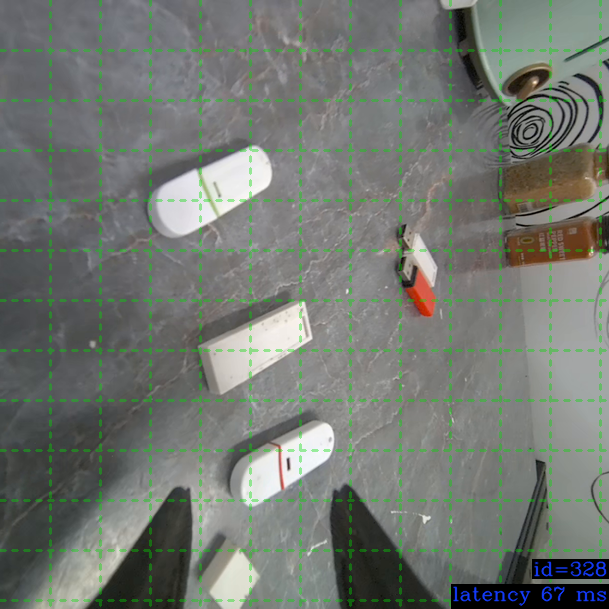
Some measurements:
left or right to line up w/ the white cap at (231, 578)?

Left.

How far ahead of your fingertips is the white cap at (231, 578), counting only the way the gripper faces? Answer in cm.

0.6 cm.

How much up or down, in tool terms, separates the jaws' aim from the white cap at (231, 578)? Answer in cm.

4.8 cm down.

